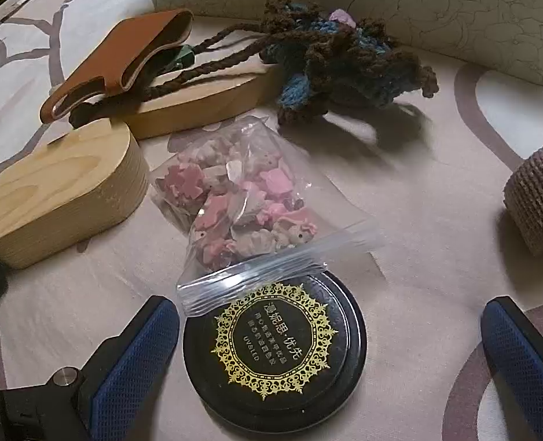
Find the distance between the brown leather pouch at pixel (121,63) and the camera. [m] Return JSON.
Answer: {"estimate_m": 0.131}
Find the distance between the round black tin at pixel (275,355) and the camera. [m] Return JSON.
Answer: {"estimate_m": 0.081}
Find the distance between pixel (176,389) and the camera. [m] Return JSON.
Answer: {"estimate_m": 0.096}
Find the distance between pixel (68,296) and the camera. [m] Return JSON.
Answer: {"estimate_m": 0.119}
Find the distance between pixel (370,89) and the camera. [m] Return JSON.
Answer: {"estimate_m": 0.113}
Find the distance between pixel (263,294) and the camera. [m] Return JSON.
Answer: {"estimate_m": 0.089}
